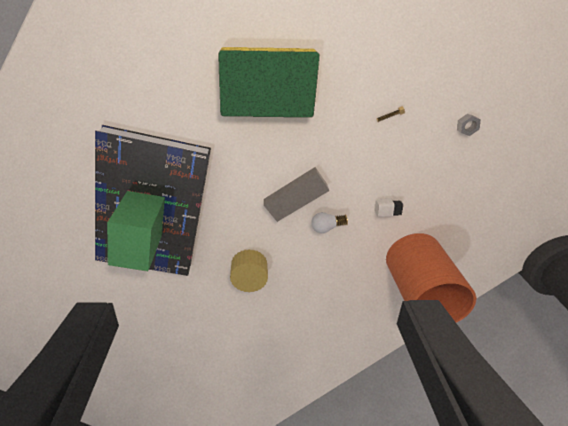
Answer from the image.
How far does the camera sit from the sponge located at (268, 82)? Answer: The depth is 349 millimeters.
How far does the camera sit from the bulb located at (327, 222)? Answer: The depth is 444 millimeters.
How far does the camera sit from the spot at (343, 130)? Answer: The depth is 410 millimeters.
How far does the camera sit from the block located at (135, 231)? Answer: The depth is 357 millimeters.
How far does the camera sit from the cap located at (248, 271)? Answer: The depth is 467 millimeters.
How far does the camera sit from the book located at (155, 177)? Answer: The depth is 399 millimeters.
